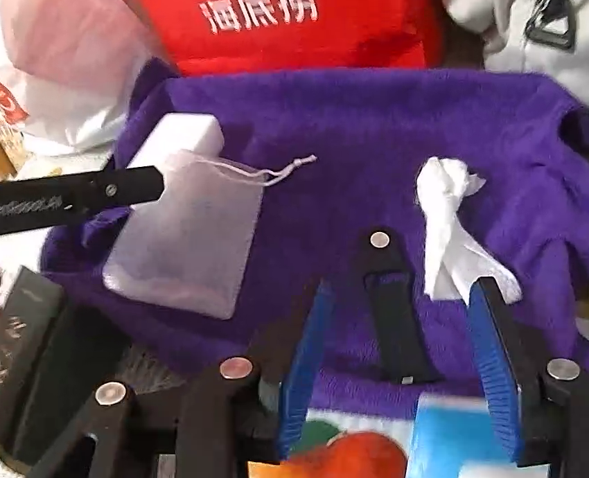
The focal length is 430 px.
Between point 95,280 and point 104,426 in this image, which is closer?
point 104,426

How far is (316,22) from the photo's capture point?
26.3 cm

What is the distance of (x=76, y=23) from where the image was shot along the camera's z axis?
1.019 feet

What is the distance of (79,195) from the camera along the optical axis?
0.161 metres

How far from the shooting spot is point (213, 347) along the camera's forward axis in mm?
202

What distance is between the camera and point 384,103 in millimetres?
278

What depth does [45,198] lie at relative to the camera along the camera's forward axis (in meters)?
0.148

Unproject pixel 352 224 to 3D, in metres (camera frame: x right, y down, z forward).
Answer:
(0.034, -0.009, 0.251)

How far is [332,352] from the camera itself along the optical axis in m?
0.213

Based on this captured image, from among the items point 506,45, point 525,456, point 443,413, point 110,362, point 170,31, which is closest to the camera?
point 525,456

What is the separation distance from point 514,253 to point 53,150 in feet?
1.553

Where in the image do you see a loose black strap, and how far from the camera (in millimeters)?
[395,311], 212 millimeters

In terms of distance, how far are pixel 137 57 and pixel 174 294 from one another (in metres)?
0.240

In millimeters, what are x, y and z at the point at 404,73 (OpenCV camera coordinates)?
(71, -111, 263)

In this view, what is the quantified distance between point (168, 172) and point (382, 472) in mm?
222

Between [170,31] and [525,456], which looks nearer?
[525,456]

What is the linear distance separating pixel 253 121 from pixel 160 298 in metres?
0.159

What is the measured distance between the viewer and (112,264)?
10.17 inches
